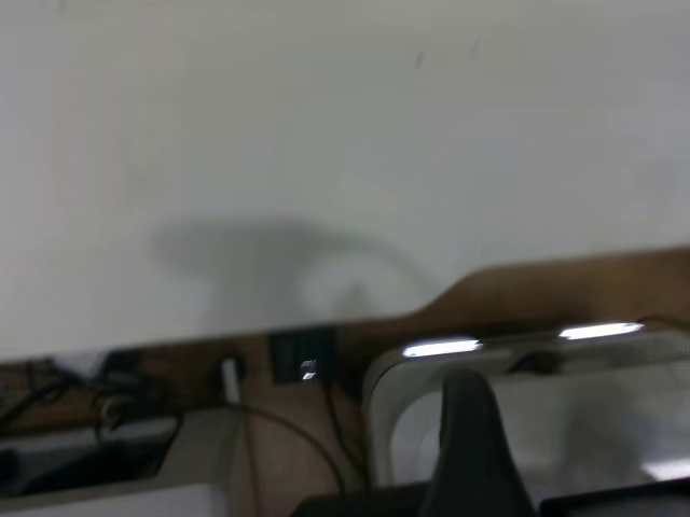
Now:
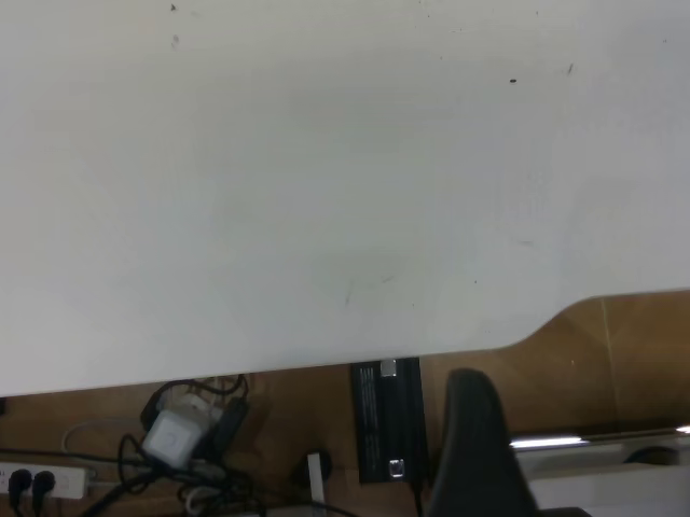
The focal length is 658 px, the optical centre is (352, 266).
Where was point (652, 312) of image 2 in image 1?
hidden
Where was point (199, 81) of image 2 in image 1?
[96, 43]
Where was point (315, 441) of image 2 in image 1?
[229, 346]
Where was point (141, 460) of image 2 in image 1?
[51, 371]
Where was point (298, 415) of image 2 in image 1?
hidden
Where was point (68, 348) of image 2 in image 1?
out of view
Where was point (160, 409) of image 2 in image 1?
hidden
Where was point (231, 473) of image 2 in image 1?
[145, 379]
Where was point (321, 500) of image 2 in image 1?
[237, 401]
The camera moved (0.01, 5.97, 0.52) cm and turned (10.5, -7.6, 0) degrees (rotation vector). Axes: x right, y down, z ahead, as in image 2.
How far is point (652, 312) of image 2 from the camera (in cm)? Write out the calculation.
Same point in image 1: hidden, so can't triangulate
Estimated depth ≈ 128.7 cm
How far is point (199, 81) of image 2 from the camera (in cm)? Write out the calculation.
Same point in image 1: (96, 43)
Lens distortion: small
Corrected for the turn = (96, 43) rotated by (-10.5, 7.6, 0) degrees = (201, 177)
Parallax in y = 177 - 81 = 96 px
Pixels from centre = 177 - 266 = -89 px
Depth = (focal length × move down - pixels from centre × move ahead) / parallax = (658 × 5.97 - (-89) × 0.52) / 96 = (3928.26 - (-46.28)) / 96 = 3974.54 / 96 = 41.4 cm
